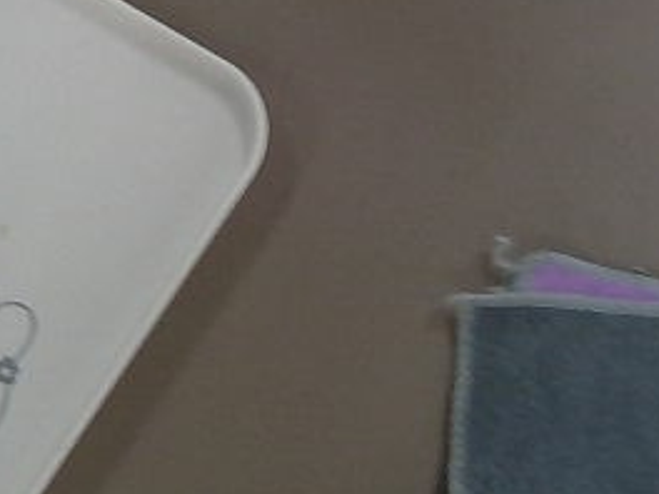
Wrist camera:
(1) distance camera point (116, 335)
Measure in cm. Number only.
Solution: 44.9
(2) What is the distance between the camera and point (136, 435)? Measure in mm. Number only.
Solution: 443
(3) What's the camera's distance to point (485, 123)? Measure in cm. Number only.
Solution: 46.2
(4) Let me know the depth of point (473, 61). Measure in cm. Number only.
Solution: 46.7
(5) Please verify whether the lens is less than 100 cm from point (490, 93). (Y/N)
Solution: Y
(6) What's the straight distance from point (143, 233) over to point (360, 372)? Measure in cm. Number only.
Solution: 10.1
